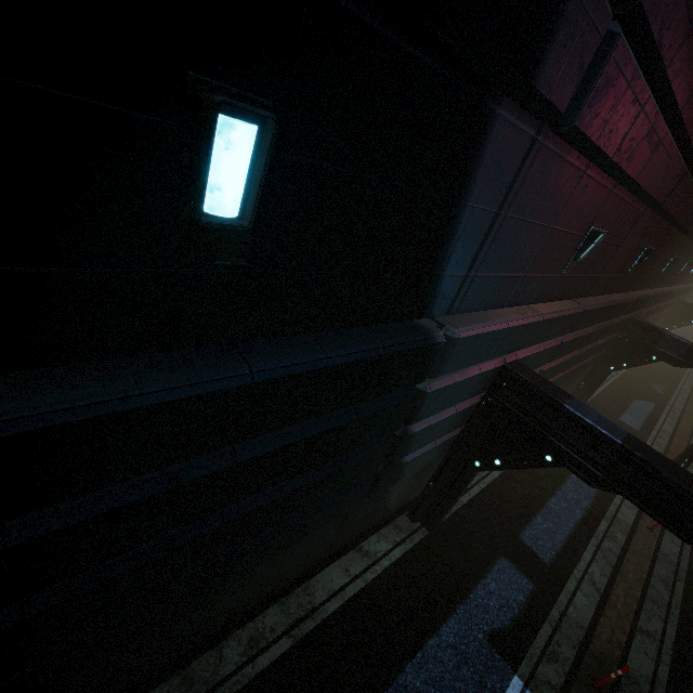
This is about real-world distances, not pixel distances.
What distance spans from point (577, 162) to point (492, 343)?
2.63 metres

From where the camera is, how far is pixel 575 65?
2.88m

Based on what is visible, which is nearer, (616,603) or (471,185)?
(471,185)

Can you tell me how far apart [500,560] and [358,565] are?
12.6 feet

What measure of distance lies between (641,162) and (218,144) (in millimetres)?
6257

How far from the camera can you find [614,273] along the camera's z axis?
902 centimetres

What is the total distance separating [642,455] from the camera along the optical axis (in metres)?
5.25

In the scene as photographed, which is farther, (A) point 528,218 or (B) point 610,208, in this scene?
(B) point 610,208

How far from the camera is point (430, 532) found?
28.7ft

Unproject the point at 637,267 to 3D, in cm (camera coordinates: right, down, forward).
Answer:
(878, -237, 1046)

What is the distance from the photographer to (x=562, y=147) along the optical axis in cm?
391

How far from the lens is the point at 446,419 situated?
640 centimetres

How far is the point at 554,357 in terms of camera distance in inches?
370

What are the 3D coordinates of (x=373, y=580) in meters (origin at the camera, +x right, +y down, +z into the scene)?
(0.57, 5.01, 7.40)

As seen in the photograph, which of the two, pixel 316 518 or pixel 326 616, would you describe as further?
pixel 326 616

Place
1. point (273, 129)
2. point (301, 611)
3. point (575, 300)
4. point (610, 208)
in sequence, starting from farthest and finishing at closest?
point (575, 300)
point (301, 611)
point (610, 208)
point (273, 129)

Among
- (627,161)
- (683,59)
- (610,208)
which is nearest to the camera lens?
(683,59)

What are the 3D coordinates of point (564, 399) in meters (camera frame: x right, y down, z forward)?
(3.82, 0.92, 6.07)

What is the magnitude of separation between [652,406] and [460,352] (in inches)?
878

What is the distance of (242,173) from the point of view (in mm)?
1828

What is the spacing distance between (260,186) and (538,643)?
33.0 ft

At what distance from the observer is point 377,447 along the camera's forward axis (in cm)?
512

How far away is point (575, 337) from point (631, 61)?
24.9 feet
